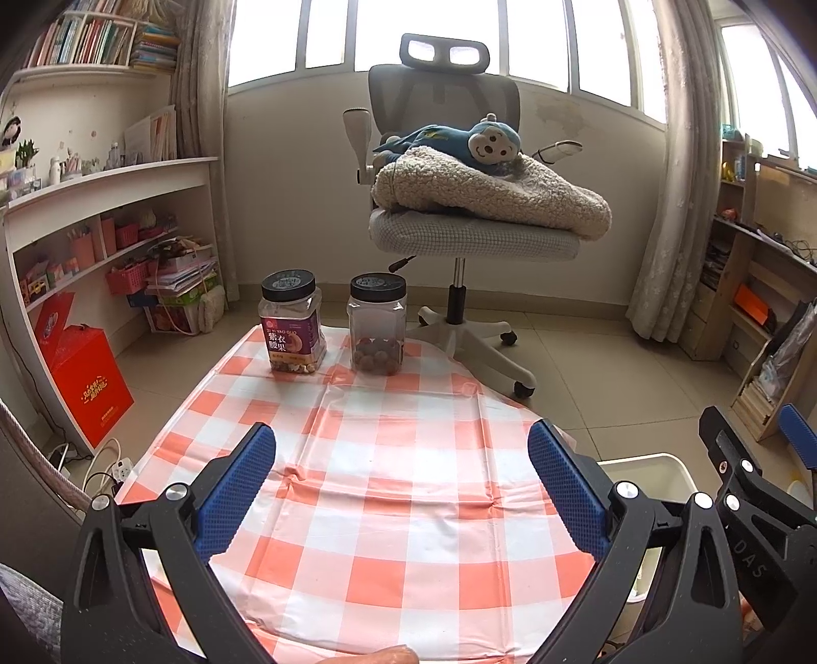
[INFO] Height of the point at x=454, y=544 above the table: 0.0 cm
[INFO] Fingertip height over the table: 24.0 cm
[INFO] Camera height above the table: 33.6 cm
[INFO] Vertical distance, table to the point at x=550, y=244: 21.7 cm
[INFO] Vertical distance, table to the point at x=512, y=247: 20.5 cm
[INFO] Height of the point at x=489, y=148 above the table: 40.0 cm
